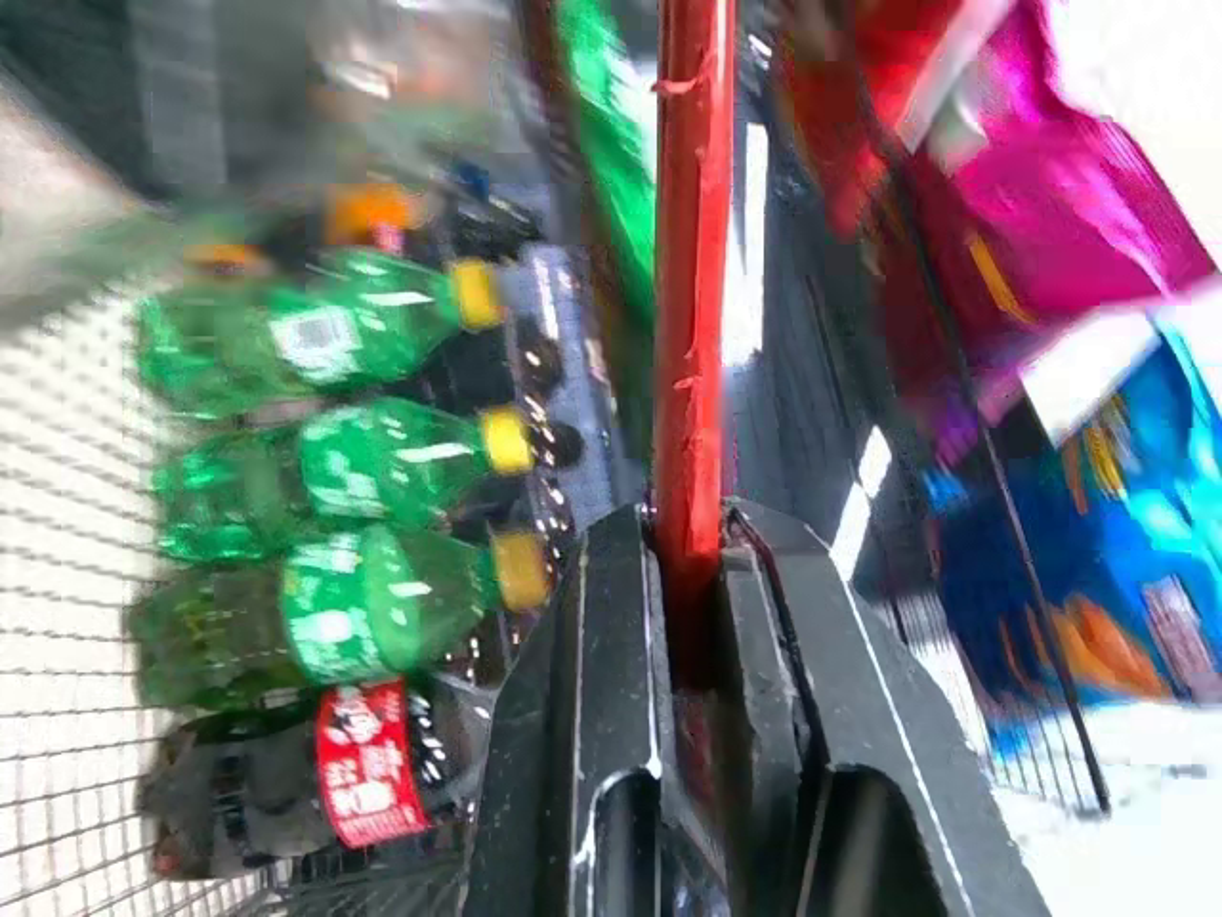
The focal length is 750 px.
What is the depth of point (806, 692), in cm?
6.3
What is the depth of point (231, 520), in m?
0.300
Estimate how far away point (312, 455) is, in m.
0.303
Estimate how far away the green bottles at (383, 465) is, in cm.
30.6
